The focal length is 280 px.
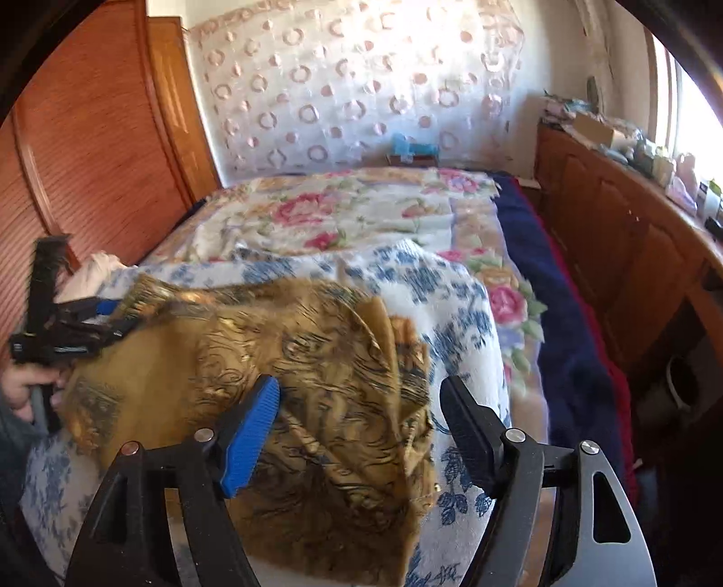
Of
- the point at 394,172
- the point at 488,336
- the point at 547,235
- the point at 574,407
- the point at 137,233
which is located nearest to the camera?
the point at 488,336

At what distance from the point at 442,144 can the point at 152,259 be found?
1.744 m

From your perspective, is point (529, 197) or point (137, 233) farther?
point (529, 197)

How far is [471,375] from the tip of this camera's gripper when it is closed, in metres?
0.090

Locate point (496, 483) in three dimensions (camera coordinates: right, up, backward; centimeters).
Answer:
(4.0, -5.1, -6.3)

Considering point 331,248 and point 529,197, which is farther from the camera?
point 529,197

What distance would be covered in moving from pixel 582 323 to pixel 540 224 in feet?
1.492

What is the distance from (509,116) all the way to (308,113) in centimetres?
133.1

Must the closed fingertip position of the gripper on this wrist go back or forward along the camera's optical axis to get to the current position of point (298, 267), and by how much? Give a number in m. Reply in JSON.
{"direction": "forward", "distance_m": 0.149}

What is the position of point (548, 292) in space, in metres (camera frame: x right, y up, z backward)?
(0.452, 0.038, -0.565)

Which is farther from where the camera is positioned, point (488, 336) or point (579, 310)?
point (579, 310)

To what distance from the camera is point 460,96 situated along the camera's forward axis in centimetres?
129.1

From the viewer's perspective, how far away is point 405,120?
4.927 ft

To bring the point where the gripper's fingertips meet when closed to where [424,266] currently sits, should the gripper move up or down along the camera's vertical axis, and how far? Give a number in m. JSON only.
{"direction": "up", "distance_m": 0.077}

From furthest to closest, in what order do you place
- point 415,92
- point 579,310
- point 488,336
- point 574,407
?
point 415,92
point 579,310
point 574,407
point 488,336

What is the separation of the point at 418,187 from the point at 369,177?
0.239 meters

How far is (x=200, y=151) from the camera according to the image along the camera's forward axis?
1651mm

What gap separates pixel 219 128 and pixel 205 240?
1.426m

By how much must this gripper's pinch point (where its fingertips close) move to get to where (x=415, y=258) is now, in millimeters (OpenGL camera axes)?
(54, 86, -142)

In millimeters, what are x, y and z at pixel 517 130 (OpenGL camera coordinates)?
(1030, 1173, -1350)

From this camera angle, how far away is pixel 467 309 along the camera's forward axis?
0.220m

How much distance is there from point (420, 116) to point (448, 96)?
0.789 ft

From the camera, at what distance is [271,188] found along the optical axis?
3.915ft

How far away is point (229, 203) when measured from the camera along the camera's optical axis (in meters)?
1.123

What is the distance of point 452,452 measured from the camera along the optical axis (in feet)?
0.492

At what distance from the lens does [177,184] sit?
1.025 metres

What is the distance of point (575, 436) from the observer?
33.4 centimetres
